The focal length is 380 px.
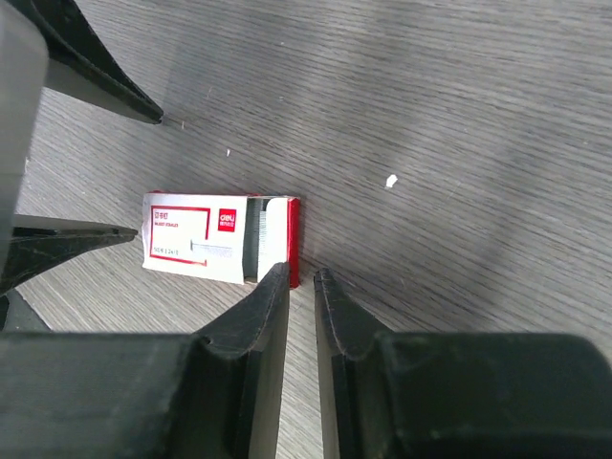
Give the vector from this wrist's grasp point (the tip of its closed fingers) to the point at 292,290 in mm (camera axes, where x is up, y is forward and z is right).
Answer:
(-8, 12, -4)

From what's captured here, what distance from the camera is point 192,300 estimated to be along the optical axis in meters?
0.19

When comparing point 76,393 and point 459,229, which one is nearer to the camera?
point 76,393

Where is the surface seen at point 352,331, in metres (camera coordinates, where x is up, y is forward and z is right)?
(-0.022, 0.082, 0.010)

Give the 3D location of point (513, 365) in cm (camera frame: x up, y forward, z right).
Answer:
(-1.2, 3.2, 1.8)

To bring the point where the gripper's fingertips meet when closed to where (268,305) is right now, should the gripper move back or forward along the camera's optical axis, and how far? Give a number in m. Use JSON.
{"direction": "back", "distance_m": 0.049}

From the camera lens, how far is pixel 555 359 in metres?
0.03

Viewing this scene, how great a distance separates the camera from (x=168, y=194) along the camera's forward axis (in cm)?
18.3

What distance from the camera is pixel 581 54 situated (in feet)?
0.36

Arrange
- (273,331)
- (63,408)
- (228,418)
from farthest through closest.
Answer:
(273,331) > (228,418) > (63,408)

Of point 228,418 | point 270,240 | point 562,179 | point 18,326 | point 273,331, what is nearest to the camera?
point 228,418

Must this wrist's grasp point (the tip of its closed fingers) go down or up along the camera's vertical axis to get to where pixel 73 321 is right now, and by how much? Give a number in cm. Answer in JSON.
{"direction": "down", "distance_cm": 4.4}

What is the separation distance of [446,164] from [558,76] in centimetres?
4.1

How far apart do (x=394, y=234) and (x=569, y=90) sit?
69 millimetres

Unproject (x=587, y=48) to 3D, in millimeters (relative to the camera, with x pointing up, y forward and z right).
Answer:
(53, 108, 82)

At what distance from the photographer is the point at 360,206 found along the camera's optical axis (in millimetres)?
145

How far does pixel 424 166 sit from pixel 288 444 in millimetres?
132

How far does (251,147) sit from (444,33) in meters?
0.09

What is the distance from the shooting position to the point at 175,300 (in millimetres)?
199

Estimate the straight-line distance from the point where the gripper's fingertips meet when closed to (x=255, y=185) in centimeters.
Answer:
4.7

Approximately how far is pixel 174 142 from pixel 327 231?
3.94 inches

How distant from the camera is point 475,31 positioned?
0.402 feet

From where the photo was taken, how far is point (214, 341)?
0.244ft

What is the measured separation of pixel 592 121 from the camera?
10.8cm

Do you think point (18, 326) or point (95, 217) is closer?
point (95, 217)

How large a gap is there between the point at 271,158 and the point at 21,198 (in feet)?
0.76

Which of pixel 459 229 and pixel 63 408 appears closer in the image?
pixel 63 408
